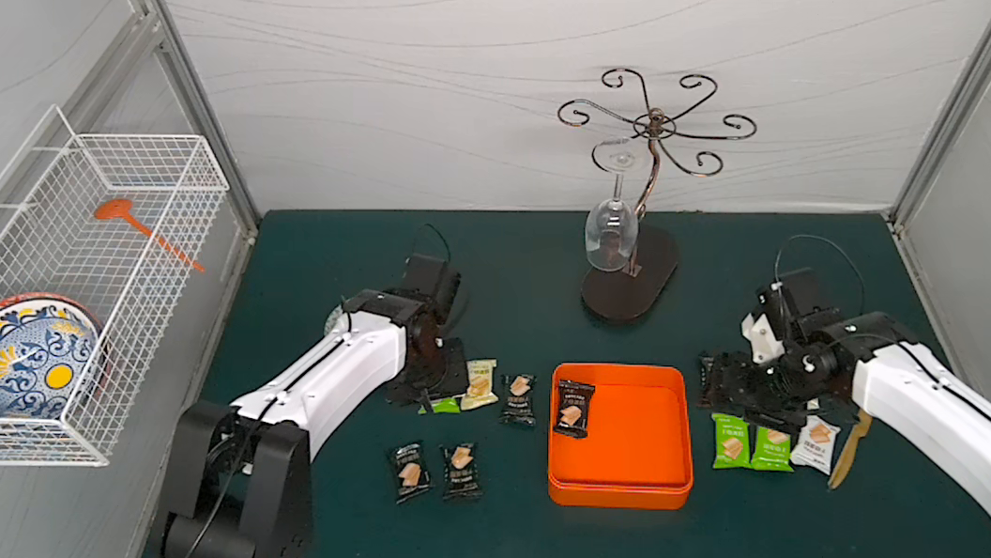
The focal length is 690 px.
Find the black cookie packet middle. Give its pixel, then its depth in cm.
(461, 485), 90.3 cm
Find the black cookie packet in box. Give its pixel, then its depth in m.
(413, 478), 0.904 m
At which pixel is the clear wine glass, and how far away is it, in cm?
(612, 224), 89.9 cm
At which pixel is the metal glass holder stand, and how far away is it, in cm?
(653, 262), 114.4 cm
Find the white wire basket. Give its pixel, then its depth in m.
(33, 339), 0.634 m
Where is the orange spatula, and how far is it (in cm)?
(117, 208), 79.3 cm
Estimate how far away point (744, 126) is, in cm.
88.4
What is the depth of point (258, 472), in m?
0.468
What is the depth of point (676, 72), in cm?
97.0
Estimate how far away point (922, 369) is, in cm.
57.3
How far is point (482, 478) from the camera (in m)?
0.915
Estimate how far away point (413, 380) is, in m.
0.782
